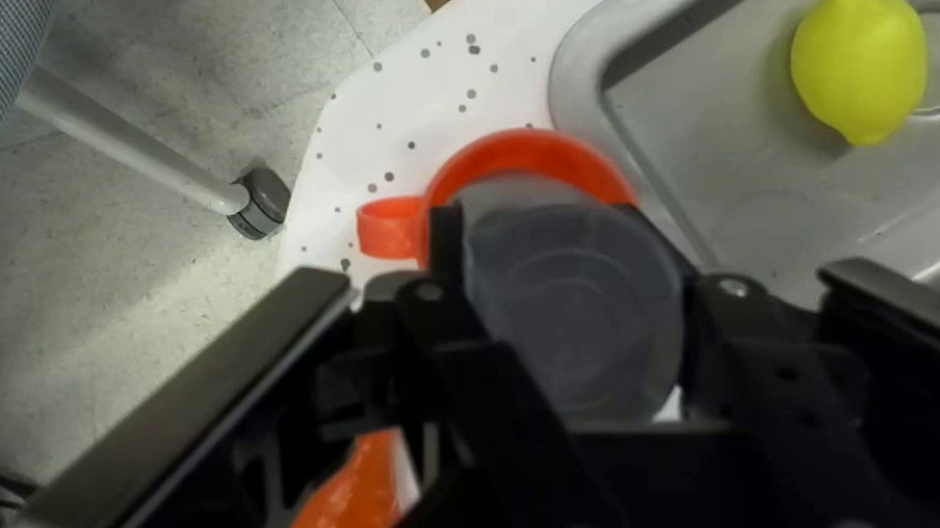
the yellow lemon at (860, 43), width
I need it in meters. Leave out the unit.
0.045
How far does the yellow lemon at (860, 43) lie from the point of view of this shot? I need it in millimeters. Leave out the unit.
242
